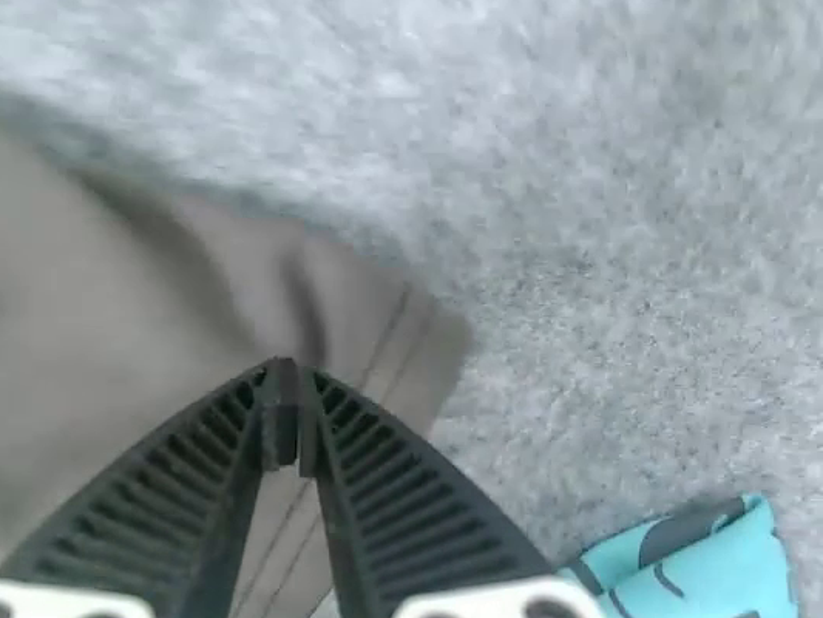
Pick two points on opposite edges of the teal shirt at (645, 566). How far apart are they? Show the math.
Actual size ≈ 6.1 cm
Endpoints: (565, 566), (792, 566)
Apparent size = 792 - 565 = 227 px
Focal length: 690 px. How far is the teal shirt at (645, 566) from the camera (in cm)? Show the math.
Distance from the camera = focal length × actual size / apparent size = 690 × 6.1 / 227 = 18.5 cm
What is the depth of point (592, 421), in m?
0.188
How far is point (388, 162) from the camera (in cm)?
16.7
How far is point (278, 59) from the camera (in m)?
0.160
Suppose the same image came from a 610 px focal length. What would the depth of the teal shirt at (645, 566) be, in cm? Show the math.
Distance from the camera = focal length × actual size / apparent size = 610 × 6.1 / 227 = 16.4 cm
